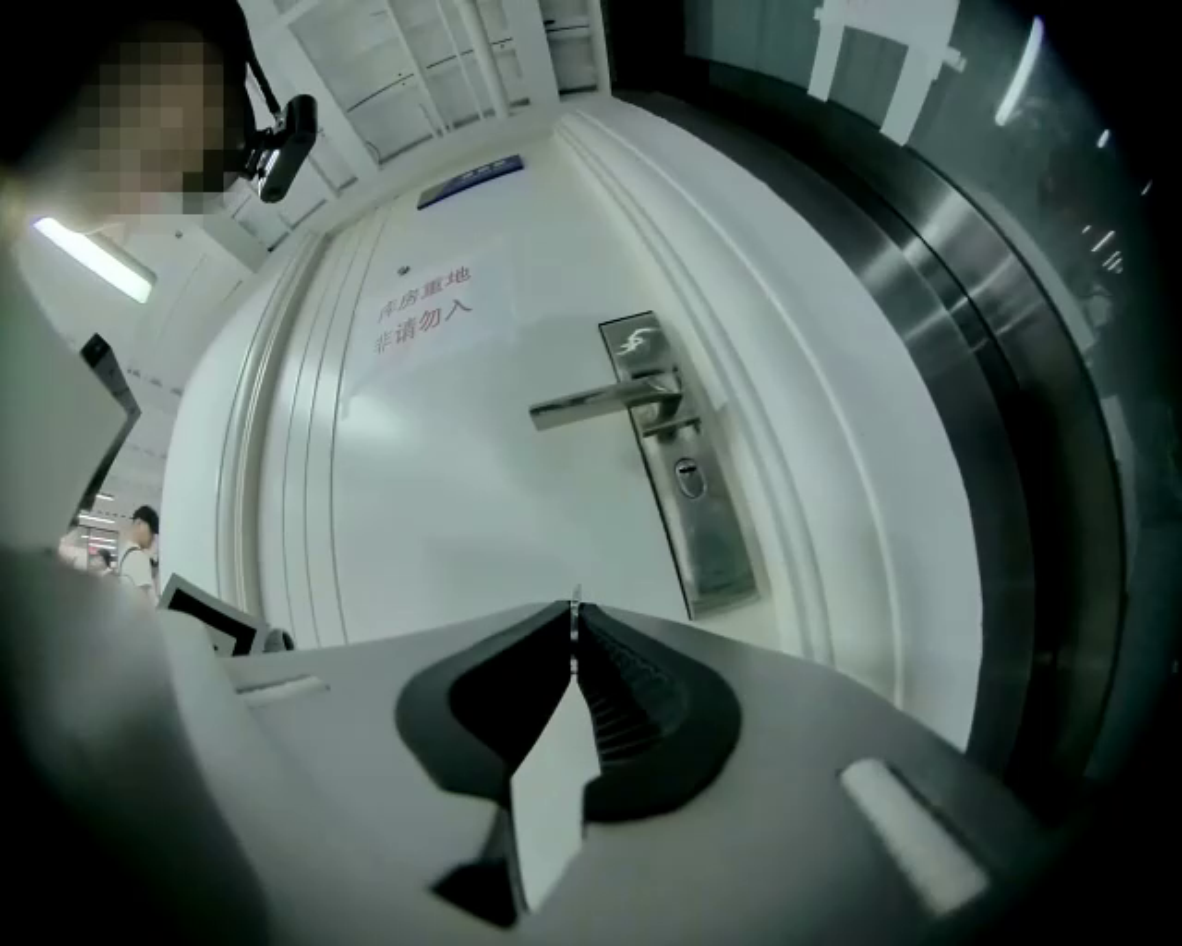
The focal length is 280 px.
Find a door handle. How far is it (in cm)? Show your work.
Pixel: (654, 388)
Edges: (531, 416), (682, 391)
Size in pixels = √((682 − 531)² + (416 − 391)²) = 153 px
True size ≈ 12.6 cm
Distance from the camera = focal length × true size / size in pixels = 280 × 12.6 / 153 = 23.1 cm
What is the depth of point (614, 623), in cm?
8.8
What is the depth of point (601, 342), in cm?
30.8
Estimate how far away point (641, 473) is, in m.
0.27
